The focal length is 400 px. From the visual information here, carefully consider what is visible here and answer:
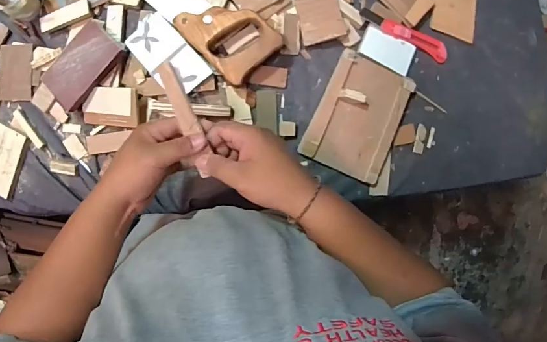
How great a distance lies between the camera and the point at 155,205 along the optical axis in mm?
598

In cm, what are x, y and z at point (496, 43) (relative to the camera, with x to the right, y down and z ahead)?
(43.2, -21.7, 64.4)

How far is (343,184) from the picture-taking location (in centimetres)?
63.9

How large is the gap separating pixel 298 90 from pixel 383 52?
15.4 centimetres

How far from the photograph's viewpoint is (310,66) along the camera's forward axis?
24.01 inches

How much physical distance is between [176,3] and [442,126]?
481 mm

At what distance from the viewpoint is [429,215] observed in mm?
1457

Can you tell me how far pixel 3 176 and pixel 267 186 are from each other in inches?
17.84

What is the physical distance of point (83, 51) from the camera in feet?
1.715

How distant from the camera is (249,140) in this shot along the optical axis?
396 mm

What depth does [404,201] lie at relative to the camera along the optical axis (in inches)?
55.68

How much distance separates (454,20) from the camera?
2.008ft

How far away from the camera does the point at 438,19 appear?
2.010 feet

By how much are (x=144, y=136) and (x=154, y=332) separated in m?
0.226

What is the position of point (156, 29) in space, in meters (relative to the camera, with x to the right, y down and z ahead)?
(-0.171, -0.208, 0.548)

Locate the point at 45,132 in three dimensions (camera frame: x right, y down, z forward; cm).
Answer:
(-36.0, -5.3, 55.9)
